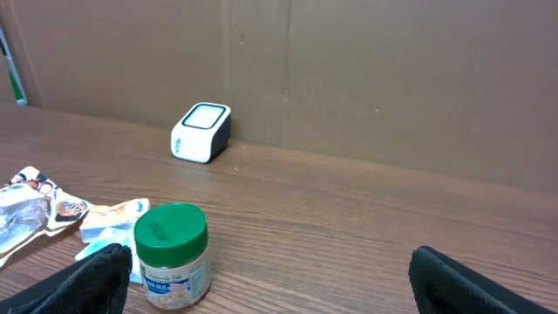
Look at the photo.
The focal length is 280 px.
**Question:** What's the spacing between the jaw tips and the jar located at <171, 227>? Tell me briefly.
**Answer:** 19.4 cm from the fingertips.

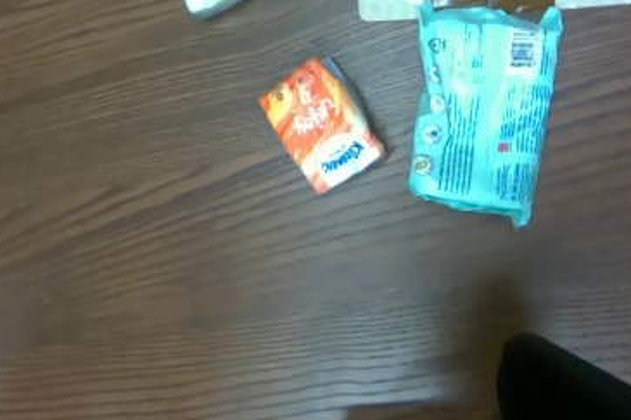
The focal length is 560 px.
**Question:** What's the spacing between the jaw tips and the orange snack packet located at <312, 106>? Tell me briefly.
**Answer:** 26.7 cm from the fingertips.

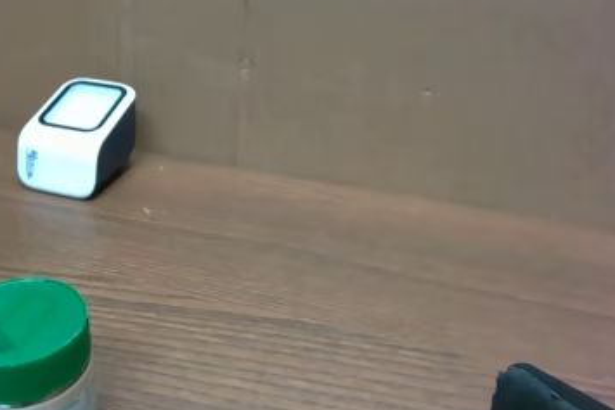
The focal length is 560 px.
**Question:** What's the spacing between the jaw tips and the jar located at <18, 326>? Tell me briefly.
**Answer:** 19.4 cm from the fingertips.

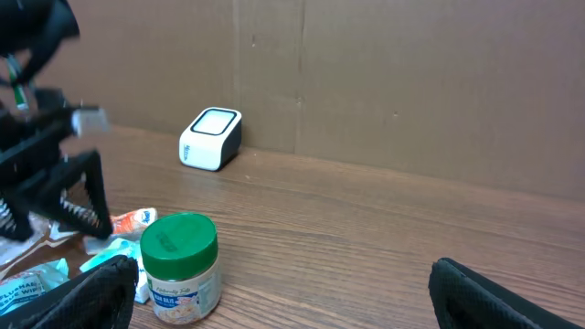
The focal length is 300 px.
**Question:** What's the spacing between the jaw tips and the teal packet located at <27, 284>? Tell me briefly.
**Answer:** 30.0 cm from the fingertips.

